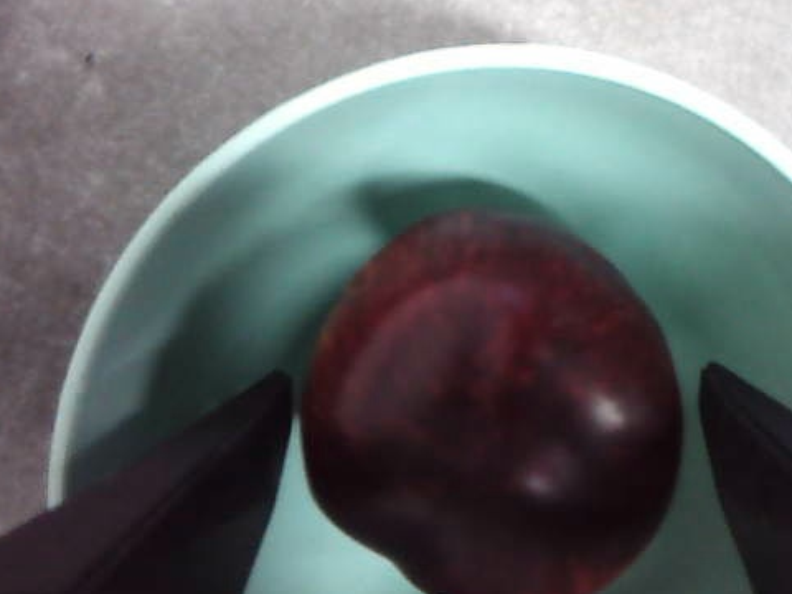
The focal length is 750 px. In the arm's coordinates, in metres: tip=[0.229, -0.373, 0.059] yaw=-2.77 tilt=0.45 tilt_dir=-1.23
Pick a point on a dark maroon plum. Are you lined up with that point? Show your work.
Dark maroon plum: pixel (487, 413)
Going straight down, the gripper lands at: (505, 388)
Error right in the image ≈ -0.003 m
Error up in the image ≈ 0.001 m
Image right, in the arm's axes = (cos(yaw), sin(yaw)) = (cos(-2.77), sin(-2.77)) = (-0.932, -0.363)
Image up, in the arm's axes = (-sin(yaw), cos(yaw)) = (0.363, -0.932)
Move = error right · image right + error up · image up = -0.003 · (-0.932, -0.363) + 0.001 · (0.363, -0.932) = (0.003, 0.000) m
Target = tip + move = (0.229, -0.373) + (0.003, 0.000) = (0.232, -0.373) m
Length of the move = √(0.003² + 0.000²) = 0.003 m
Lined up (within 0.02 m)? 0.003 < 0.02, so yes
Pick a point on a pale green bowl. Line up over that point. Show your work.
Pale green bowl: pixel (504, 61)
Going straight down, the gripper lands at: (505, 388)
Error right in the image ≈ 0.000 m
Error up in the image ≈ 0.048 m
Image right, in the arm's axes = (cos(yaw), sin(yaw)) = (cos(-2.77), sin(-2.77)) = (-0.932, -0.363)
Image up, in the arm's axes = (-sin(yaw), cos(yaw)) = (0.363, -0.932)
Move = error right · image right + error up · image up = 0.000 · (-0.932, -0.363) + 0.048 · (0.363, -0.932) = (0.017, -0.045) m
Target = tip + move = (0.229, -0.373) + (0.017, -0.045) = (0.246, -0.418) m
Length of the move = √(0.017² + (-0.045)²) = 0.048 m
Lined up to begin with (within 0.02 m)? 0.048 ≥ 0.02, so no
